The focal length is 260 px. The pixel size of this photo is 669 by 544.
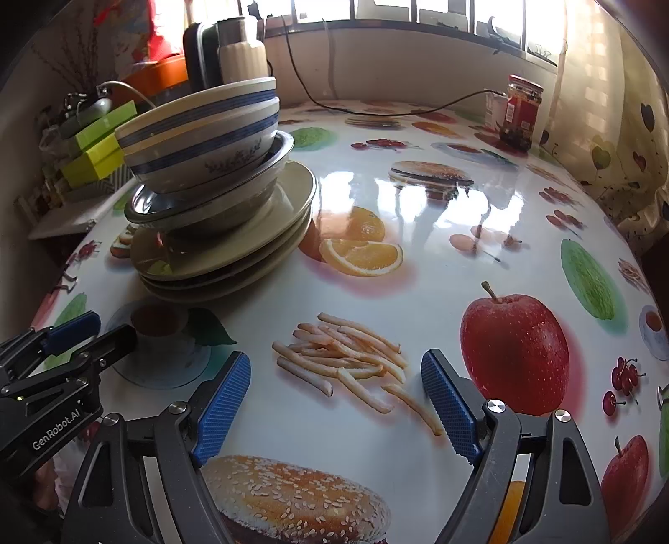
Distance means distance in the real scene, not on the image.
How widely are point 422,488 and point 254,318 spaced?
0.409ft

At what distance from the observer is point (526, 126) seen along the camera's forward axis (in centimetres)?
27.9

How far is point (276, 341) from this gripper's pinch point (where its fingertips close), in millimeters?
32

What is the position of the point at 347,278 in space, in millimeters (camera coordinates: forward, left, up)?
(156, -8, 4)

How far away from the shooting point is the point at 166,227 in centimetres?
11.5

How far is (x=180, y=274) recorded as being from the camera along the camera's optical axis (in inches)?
4.67

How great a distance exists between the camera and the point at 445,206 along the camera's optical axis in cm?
20.1

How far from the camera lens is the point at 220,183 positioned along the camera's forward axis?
12.7 centimetres

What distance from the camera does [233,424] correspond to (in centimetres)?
10.4

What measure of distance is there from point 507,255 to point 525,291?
0.110 feet

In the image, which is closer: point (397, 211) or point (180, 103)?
point (180, 103)

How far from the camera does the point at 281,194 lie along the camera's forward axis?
0.178 meters

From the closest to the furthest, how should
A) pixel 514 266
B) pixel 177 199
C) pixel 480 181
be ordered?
pixel 177 199, pixel 514 266, pixel 480 181

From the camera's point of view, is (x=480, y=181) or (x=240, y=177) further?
(x=480, y=181)

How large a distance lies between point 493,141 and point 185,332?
1.638ft

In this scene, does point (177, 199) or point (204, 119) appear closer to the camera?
point (204, 119)

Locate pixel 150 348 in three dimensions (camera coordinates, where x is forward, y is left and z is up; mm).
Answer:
(131, 117, -41)

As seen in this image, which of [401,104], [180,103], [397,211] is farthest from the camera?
[401,104]

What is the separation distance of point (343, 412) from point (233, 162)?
0.139 metres

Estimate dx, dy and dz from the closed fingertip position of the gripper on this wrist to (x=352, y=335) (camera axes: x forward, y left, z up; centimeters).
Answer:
(0.3, -0.8, 1.0)

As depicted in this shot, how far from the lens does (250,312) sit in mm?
145

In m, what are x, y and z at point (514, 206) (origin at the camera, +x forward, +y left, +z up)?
(0.202, -0.180, 0.078)

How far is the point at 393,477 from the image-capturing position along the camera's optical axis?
0.086 metres

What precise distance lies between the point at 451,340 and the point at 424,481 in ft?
0.242

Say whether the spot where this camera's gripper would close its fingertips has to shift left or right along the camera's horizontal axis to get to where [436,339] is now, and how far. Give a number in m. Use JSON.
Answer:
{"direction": "right", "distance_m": 0.053}

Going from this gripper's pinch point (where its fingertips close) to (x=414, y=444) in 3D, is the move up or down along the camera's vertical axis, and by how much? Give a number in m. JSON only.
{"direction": "down", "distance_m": 0.035}

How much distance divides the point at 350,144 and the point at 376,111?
0.694 ft
